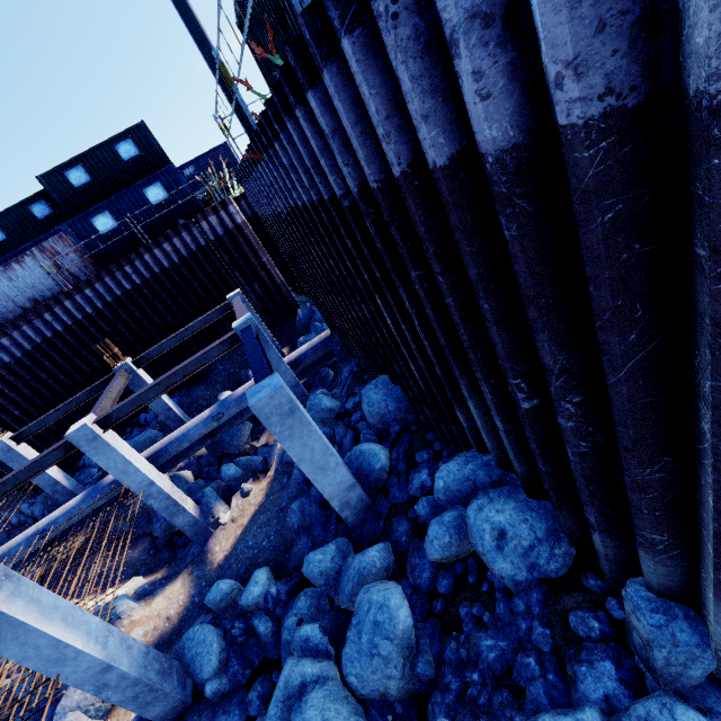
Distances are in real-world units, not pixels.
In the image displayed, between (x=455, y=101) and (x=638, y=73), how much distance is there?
3.27 feet

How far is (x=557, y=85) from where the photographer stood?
1365 millimetres

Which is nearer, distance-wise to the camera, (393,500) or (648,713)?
(648,713)

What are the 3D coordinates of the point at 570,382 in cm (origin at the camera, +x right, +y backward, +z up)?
(145, -250, -15)

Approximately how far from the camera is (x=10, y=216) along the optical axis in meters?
20.2

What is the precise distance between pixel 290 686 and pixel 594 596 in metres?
4.31

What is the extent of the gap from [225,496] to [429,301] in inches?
455

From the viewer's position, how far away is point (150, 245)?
1669 cm

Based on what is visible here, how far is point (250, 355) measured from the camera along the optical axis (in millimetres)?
7828

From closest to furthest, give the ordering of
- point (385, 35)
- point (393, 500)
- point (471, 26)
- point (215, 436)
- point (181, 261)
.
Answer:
1. point (471, 26)
2. point (385, 35)
3. point (393, 500)
4. point (215, 436)
5. point (181, 261)

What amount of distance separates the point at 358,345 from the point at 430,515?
4556 mm

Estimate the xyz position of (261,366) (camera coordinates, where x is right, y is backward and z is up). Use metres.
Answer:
(-1.91, -6.98, -0.12)

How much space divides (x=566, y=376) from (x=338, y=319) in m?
7.64

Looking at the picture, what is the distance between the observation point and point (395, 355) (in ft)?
21.7

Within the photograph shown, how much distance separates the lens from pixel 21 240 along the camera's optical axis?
2069 centimetres

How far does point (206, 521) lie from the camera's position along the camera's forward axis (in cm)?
1156

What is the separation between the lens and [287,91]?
11.7 feet

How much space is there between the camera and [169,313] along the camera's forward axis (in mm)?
17969

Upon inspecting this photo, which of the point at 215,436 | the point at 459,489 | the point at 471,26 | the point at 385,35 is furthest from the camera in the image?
the point at 215,436

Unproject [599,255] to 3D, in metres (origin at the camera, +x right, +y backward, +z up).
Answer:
(1.09, -1.64, 0.48)

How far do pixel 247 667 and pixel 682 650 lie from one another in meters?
6.94

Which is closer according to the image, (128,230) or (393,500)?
(393,500)
